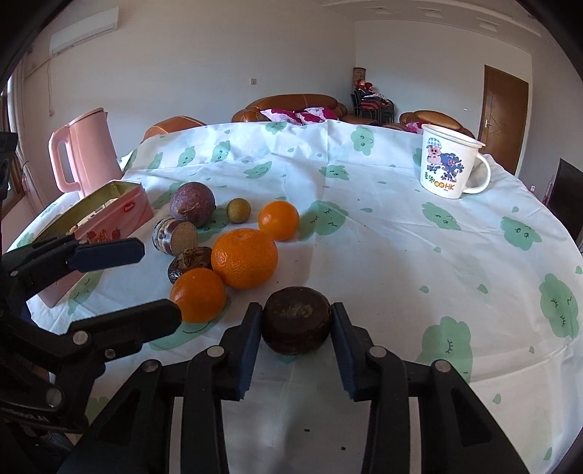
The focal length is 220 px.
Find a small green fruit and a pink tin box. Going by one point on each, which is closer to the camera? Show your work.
Small green fruit: at (239, 210), depth ≈ 21.4 cm
Pink tin box: at (109, 215), depth ≈ 19.0 cm
Depths: 19.0 < 21.4
Answer: pink tin box
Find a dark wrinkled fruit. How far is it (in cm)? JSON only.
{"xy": [190, 263], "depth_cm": 14.9}
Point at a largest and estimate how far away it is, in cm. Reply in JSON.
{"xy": [244, 257], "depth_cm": 13.8}
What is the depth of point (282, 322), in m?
0.105
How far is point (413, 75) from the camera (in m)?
2.632
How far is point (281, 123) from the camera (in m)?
0.398
